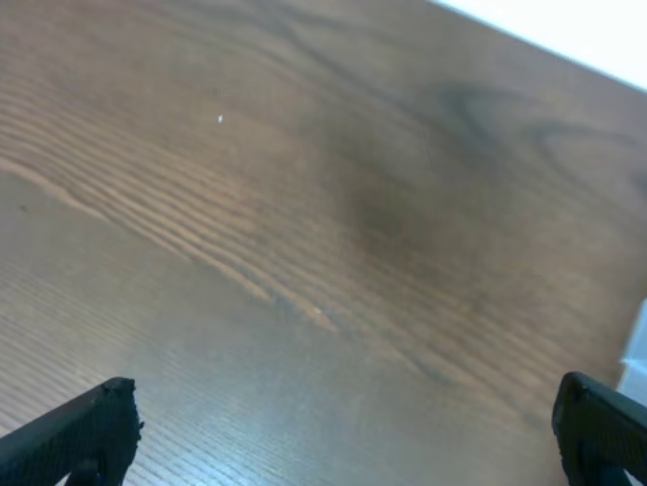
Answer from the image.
Question: please estimate depth for pixel column 240, row 386
Report lengths in centimeters.
Answer: Pixel column 240, row 386 appears at a camera distance of 34.5 cm.

Question: please estimate depth for pixel column 126, row 316
Report lengths in centimeters.
Answer: Pixel column 126, row 316 appears at a camera distance of 35.7 cm.

Question: please estimate depth for pixel column 453, row 272
Report lengths in centimeters.
Answer: Pixel column 453, row 272 appears at a camera distance of 37.5 cm.

Question: please estimate depth for pixel column 504, row 37
Report lengths in centimeters.
Answer: Pixel column 504, row 37 appears at a camera distance of 44.1 cm.

Question: please estimate depth for pixel column 372, row 169
Report lengths in centimeters.
Answer: Pixel column 372, row 169 appears at a camera distance of 39.8 cm.

